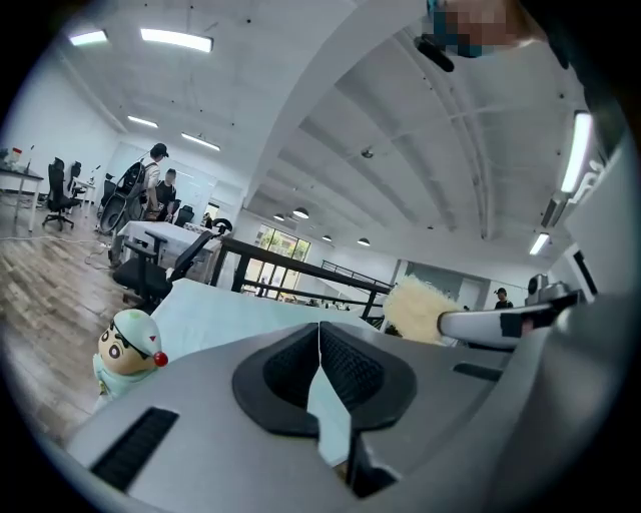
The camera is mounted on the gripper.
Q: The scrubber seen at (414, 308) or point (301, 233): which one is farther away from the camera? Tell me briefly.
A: Point (301, 233), it's more distant.
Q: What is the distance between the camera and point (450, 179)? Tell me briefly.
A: I'd estimate 2.50 m.
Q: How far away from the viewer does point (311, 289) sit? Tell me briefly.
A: Point (311, 289) sits about 6.76 m away.
